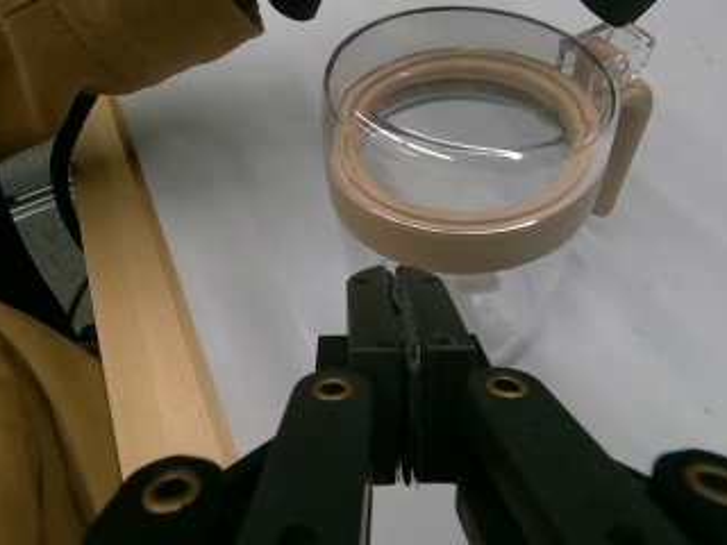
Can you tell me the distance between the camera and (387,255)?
0.130 m

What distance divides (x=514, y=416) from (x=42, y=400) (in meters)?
0.242

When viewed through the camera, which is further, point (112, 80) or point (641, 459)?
point (112, 80)

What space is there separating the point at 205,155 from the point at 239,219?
5.7cm

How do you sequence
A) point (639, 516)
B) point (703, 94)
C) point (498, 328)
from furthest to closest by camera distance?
point (703, 94) > point (498, 328) > point (639, 516)

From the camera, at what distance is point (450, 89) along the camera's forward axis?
6.31 inches

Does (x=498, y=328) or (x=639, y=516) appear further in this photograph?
(x=498, y=328)

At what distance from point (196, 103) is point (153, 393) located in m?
0.188

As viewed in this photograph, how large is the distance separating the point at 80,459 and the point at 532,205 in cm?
21.8

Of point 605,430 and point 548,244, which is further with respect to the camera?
point 605,430

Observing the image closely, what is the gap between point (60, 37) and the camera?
0.634 feet

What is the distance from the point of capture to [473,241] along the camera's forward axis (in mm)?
120

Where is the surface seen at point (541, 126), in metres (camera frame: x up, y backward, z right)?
(0.045, -0.152, 0.054)

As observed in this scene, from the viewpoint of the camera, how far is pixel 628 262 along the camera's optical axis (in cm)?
21.8

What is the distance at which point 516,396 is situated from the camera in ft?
0.222

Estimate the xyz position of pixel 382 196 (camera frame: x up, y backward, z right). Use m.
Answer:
(0.020, -0.128, 0.005)

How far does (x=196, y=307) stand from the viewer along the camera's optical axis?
0.223 meters

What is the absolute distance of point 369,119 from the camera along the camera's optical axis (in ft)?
0.485

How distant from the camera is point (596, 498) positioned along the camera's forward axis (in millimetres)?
50

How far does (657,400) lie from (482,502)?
5.87 inches

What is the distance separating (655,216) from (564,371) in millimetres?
94

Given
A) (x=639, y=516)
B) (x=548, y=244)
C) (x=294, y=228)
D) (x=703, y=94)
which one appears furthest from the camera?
(x=703, y=94)

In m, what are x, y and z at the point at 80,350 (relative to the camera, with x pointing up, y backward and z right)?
(-0.040, -0.250, -0.146)
